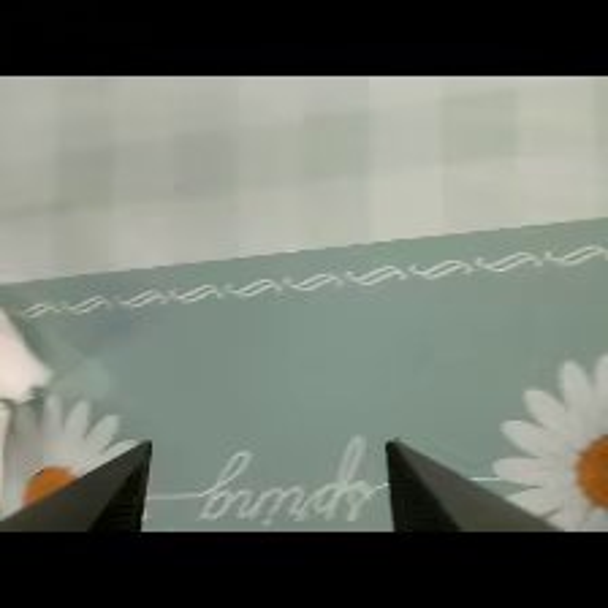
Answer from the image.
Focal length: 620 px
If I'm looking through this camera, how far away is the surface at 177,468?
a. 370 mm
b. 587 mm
a
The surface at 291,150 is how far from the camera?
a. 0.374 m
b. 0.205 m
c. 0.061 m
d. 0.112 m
a
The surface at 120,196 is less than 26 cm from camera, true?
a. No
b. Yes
a
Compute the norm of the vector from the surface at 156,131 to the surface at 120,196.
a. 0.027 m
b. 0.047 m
b
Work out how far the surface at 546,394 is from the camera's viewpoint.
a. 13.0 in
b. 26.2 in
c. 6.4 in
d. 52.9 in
a
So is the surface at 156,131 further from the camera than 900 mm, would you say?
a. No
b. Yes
a
